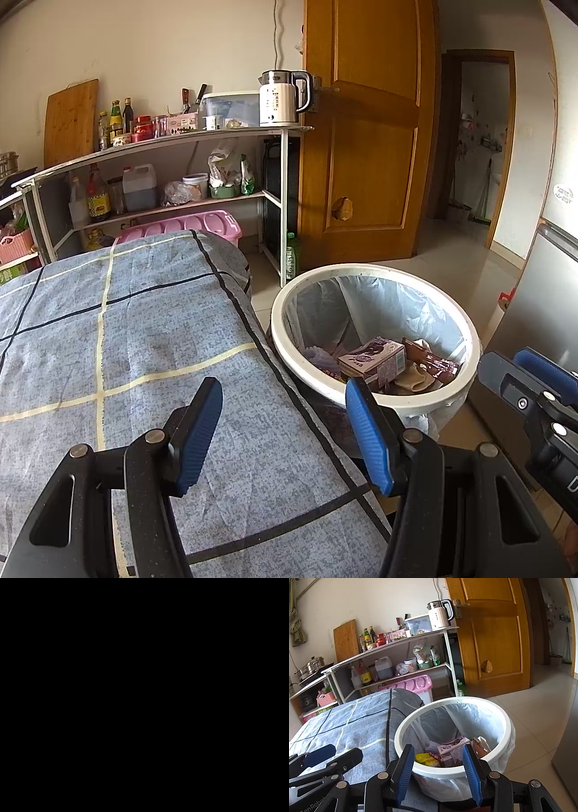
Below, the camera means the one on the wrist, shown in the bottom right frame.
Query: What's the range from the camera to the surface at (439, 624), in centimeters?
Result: 94.8 cm
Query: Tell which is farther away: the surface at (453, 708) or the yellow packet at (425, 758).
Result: the surface at (453, 708)
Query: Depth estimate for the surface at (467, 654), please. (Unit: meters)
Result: 1.217 m
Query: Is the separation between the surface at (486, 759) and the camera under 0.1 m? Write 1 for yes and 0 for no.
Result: 0
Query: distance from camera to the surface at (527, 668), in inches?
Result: 50.3 in
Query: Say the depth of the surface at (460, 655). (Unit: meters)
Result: 1.310 m
